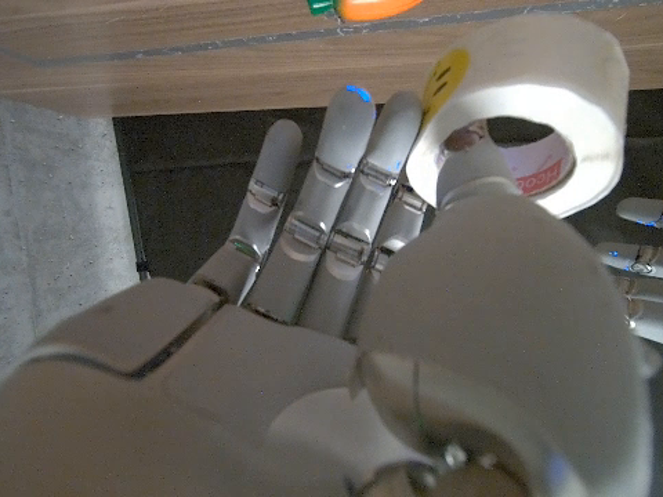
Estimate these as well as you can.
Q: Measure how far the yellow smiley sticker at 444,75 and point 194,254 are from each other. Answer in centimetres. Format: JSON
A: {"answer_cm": 74.6}
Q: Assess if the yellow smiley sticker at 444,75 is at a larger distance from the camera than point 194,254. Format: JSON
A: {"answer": false}
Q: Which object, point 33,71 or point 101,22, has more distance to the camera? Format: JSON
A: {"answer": "point 33,71"}
